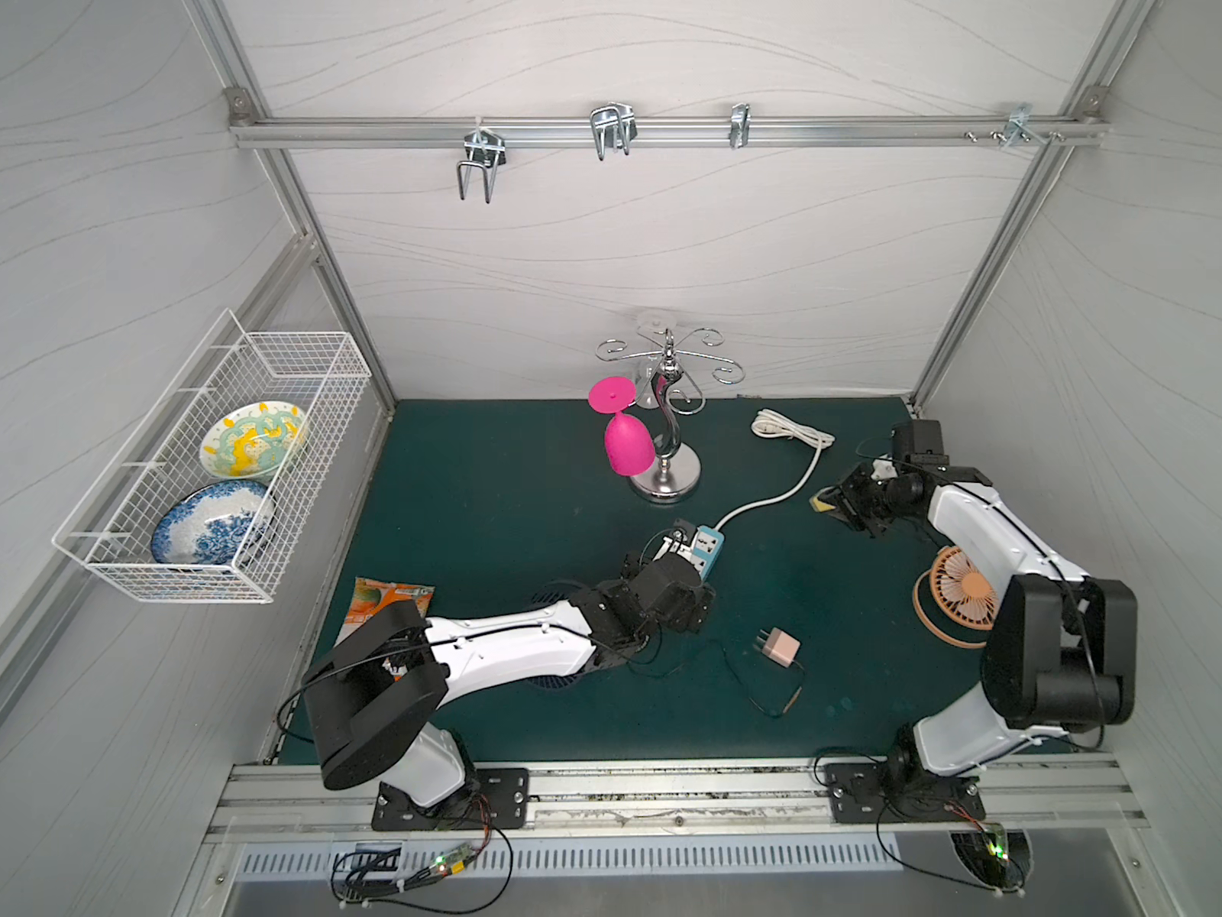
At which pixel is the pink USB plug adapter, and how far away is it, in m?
(777, 643), 0.865 m
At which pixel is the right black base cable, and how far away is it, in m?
(882, 844), 0.690 m
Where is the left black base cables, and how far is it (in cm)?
(349, 889), 67.8 cm
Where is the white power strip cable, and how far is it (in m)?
(766, 423), 1.159 m
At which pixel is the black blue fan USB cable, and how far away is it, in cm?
(722, 644), 88.5 cm
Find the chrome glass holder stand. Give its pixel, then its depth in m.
(667, 387), 0.935 m
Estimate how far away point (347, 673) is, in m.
0.46
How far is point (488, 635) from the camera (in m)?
0.50
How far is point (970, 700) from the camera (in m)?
0.57
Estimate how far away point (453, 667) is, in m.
0.46
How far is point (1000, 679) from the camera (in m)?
0.49
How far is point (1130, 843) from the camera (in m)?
0.72
